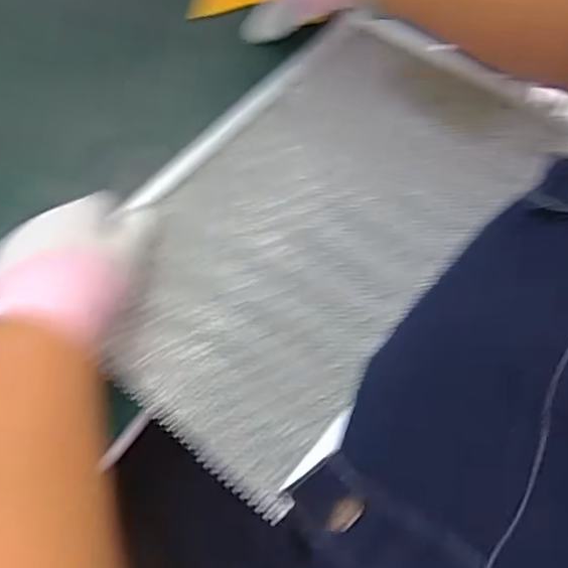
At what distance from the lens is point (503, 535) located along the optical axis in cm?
20.3

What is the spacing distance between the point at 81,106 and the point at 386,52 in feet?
0.806

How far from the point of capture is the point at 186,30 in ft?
1.738

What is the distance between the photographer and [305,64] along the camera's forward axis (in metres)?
0.491

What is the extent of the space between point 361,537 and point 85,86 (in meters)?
0.432

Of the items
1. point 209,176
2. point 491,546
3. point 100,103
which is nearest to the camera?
point 491,546

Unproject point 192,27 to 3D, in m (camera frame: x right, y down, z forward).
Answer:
(-0.074, -0.209, 0.529)

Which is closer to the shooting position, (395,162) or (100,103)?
(395,162)

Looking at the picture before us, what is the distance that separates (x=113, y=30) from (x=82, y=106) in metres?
0.068

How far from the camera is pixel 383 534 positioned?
0.749 feet

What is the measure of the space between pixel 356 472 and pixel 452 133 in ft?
0.975

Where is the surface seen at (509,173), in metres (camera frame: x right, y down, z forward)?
(0.154, -0.076, 0.456)

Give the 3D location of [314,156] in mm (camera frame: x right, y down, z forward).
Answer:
(22, -93, 479)

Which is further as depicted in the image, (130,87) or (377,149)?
(130,87)

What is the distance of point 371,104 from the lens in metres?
0.486

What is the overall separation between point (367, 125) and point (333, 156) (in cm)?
3.5

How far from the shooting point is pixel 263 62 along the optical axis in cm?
51.0

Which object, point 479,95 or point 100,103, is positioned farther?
point 100,103

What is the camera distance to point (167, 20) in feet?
1.743

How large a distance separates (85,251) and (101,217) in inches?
1.53

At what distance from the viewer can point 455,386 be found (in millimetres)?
307

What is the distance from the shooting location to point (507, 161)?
18.09 inches

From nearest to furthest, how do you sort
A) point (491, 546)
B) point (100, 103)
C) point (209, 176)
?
point (491, 546) → point (209, 176) → point (100, 103)
